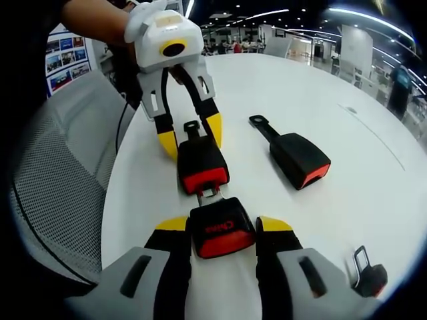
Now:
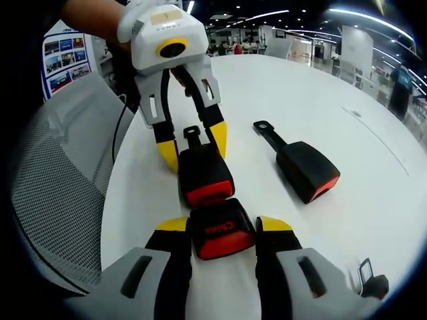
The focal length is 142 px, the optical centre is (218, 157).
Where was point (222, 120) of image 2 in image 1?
[217, 112]
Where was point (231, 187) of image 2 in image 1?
[226, 173]
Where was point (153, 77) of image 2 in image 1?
[154, 74]
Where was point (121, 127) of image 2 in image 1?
[123, 123]
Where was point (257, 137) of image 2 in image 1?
[253, 129]
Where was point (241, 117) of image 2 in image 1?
[238, 112]
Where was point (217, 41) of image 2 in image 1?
[216, 39]
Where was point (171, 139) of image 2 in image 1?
[170, 130]
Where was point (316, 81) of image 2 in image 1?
[314, 79]
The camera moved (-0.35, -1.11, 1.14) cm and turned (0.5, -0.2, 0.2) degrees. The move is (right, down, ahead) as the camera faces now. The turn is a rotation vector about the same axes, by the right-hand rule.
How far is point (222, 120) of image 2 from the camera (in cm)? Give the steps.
Match in image 1: (217, 112)
Lens distortion: small
Corrected for the turn = (217, 112) rotated by (-0.5, 0.2, -0.2) degrees = (217, 113)
Shift in y = 113 − 120 = -7 px, too small to triangulate
Depth ≈ 16.3 cm
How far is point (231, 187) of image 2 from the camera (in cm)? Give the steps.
Match in image 1: (226, 173)
Lens distortion: small
Corrected for the turn = (226, 173) rotated by (-0.5, 0.2, -0.2) degrees = (227, 174)
Shift in y = 174 − 187 = -13 px
Pixels from centre = 174 − 157 = 17 px
Depth = (focal length × move down − pixels from centre × move ahead) / shift = (142 × (-1.11) − 17 × 1.14) / (-13) = (-157.62 − 19.38) / (-13) = -177 / (-13) = 13.6 cm
